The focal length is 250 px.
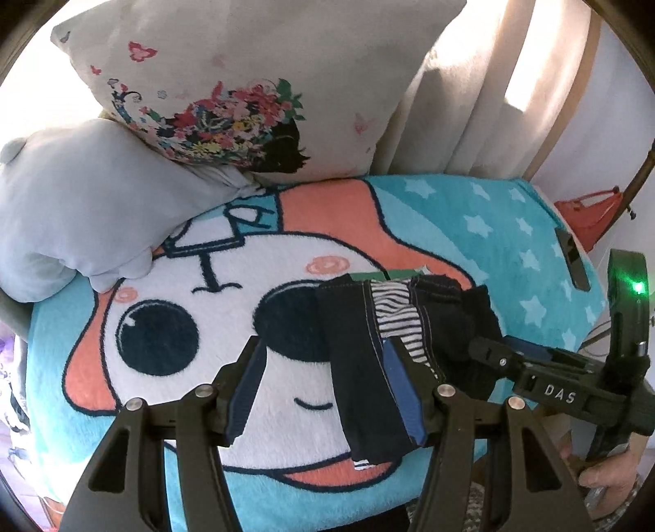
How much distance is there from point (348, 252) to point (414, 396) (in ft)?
0.742

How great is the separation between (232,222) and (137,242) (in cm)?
12.4

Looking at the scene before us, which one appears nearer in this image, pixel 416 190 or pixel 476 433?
pixel 476 433

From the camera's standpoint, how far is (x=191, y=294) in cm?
24.5

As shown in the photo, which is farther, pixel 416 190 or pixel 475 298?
pixel 416 190

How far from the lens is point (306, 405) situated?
20.1 centimetres

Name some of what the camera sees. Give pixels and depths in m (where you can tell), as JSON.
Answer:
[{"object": "pants", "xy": [376, 360], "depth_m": 0.178}, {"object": "pale plush cushion", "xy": [82, 205]}, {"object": "cartoon blanket", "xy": [512, 213], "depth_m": 0.395}, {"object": "floral pillow", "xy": [246, 82], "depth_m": 0.152}]

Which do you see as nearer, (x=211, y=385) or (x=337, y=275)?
(x=211, y=385)

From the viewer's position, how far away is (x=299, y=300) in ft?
0.840

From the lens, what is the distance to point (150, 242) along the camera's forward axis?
24.9cm

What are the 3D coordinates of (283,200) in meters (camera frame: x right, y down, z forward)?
(-0.056, -0.098, 0.322)

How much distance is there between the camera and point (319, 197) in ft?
1.087

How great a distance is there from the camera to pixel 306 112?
7.83 inches

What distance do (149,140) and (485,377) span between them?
39.8cm

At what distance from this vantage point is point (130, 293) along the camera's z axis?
0.234 metres

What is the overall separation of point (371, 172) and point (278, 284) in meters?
0.265

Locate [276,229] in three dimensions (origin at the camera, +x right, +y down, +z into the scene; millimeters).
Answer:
(-59, -54, 296)

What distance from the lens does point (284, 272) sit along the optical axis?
0.887 feet
